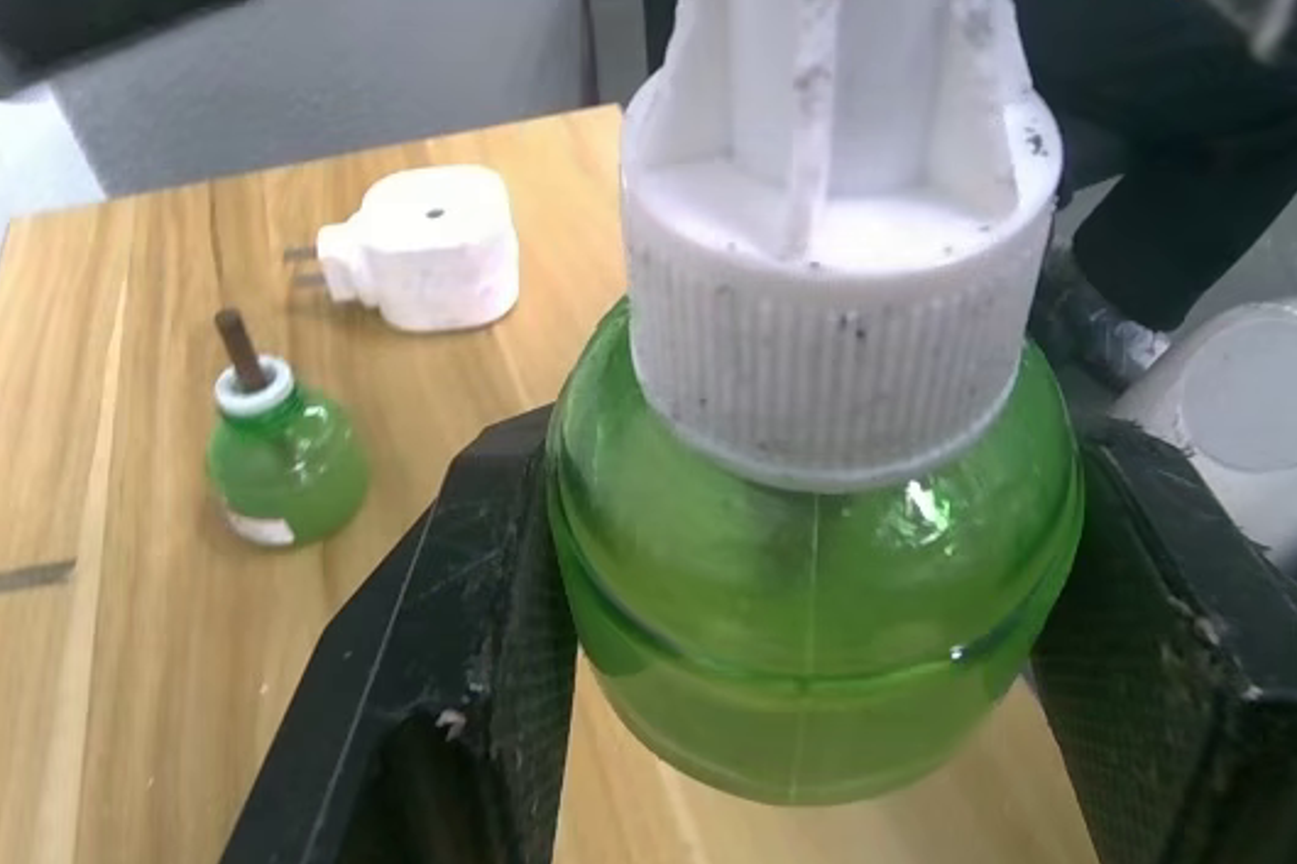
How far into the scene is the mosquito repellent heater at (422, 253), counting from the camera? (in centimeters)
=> about 35.8 centimeters
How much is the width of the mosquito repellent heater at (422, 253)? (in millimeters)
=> about 76 millimeters
